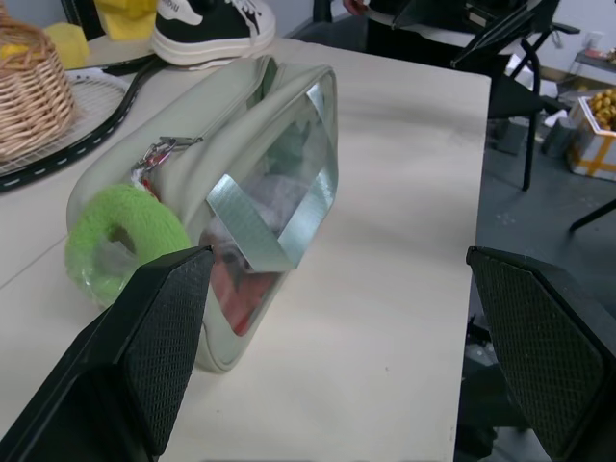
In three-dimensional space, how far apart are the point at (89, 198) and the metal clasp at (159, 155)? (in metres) 0.042m
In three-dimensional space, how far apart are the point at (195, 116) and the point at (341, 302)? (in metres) 0.185m
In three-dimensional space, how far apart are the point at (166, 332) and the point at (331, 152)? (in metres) 0.296m
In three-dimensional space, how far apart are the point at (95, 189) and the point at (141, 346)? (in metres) 0.167m
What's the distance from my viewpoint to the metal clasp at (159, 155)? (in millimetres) 206mm
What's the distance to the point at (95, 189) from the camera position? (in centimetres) 20.1cm
